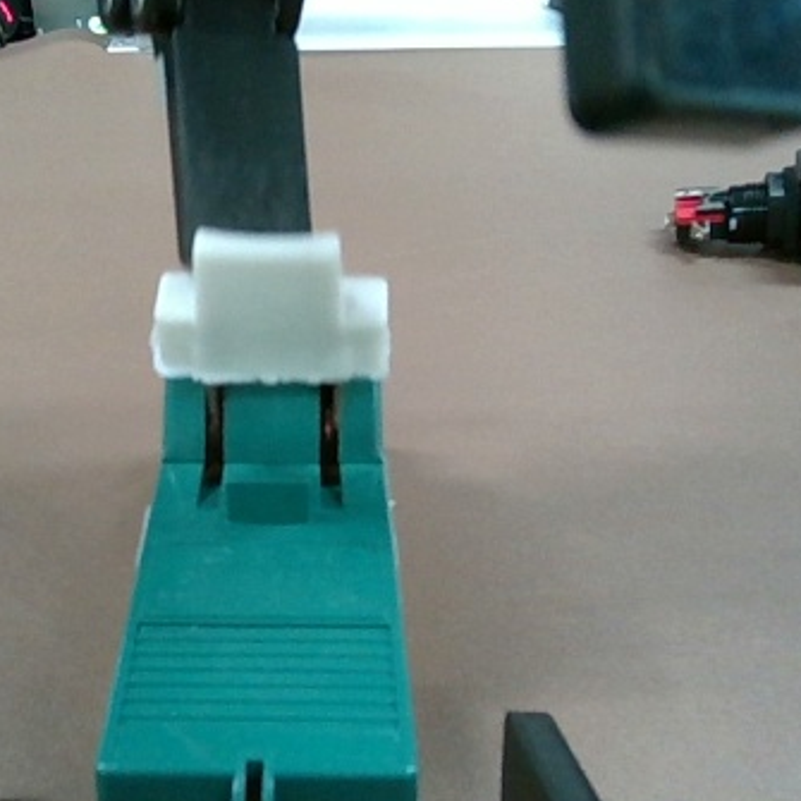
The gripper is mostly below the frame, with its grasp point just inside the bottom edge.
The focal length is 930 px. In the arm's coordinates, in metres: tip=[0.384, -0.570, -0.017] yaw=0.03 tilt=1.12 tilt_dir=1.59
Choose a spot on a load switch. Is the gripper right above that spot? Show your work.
Load switch: pixel (261, 670)
Going straight down, the gripper lands at: (231, 767)
Offset right in the picture ≈ 0.007 m
Offset up in the picture ≈ -0.012 m, after correcting for the viewing angle (in raw pixels, the point is above the landing spot)
Picture right, in the arm's axes = (cos(yaw), sin(yaw)) = (cos(0.03), sin(0.03)) = (1.000, 0.030)
Picture up, in the arm's axes = (-sin(yaw), cos(yaw)) = (-0.030, 1.000)
Move = offset right * picture right + offset up * picture up = 0.007 * (1.000, 0.030) + (-0.012) * (-0.030, 1.000) = (0.007, -0.012) m
Target = tip + move = (0.384, -0.570) + (0.007, -0.012) = (0.391, -0.582) m
Length of the move = sqrt(0.007^2 + (-0.012)^2) = 0.014 m
Lined up (within 0.02 m)? 0.014 < 0.02, so yes
